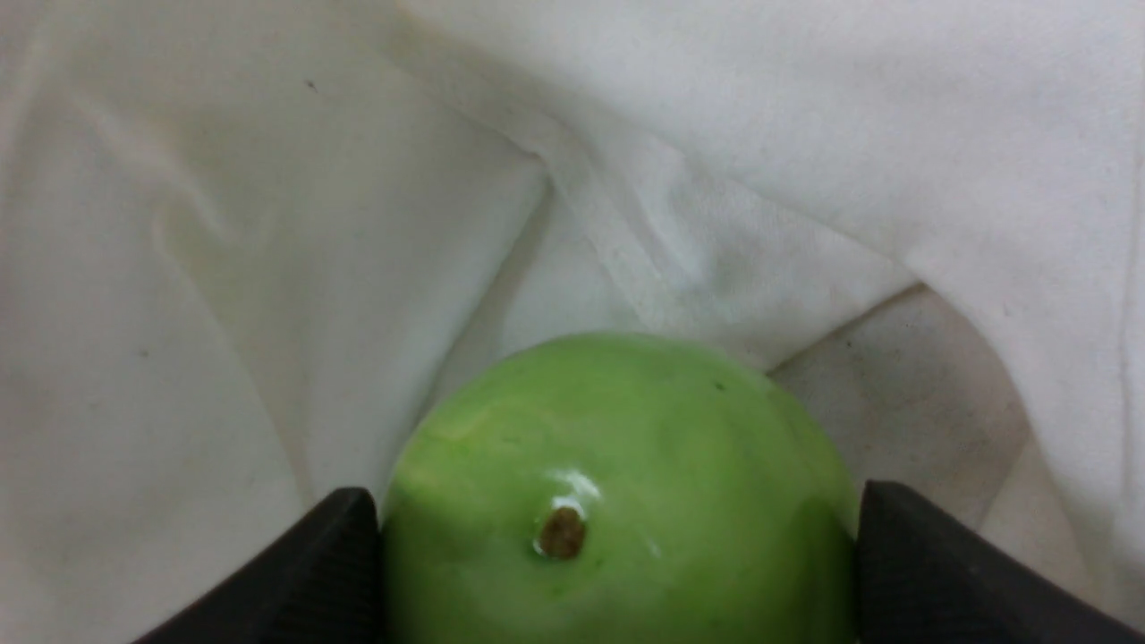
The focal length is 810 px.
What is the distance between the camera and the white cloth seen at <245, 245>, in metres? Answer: 0.139 metres
